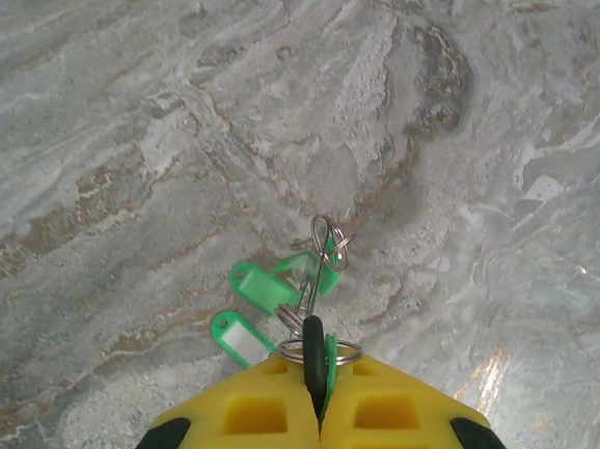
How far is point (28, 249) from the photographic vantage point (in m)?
0.269

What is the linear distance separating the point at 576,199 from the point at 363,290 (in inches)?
7.49

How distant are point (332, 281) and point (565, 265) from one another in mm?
177

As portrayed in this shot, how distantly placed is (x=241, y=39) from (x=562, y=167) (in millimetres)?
281

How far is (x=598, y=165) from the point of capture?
1.064 feet

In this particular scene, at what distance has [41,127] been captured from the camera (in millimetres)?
296

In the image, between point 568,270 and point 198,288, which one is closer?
point 198,288

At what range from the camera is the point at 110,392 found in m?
0.247

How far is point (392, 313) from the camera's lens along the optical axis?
0.902 feet

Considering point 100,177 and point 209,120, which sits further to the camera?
point 209,120

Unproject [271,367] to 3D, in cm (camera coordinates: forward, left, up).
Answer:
(8.1, 0.6, -2.9)

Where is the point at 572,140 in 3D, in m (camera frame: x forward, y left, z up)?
(0.329, -0.227, 0.070)

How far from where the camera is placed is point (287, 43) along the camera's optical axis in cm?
33.5

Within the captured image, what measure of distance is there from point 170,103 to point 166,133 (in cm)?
2.6

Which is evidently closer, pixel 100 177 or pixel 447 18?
pixel 100 177

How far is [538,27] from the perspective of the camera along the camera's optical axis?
36.3cm

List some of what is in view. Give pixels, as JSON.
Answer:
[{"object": "keyring", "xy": [312, 352]}]

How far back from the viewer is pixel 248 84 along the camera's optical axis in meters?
0.320
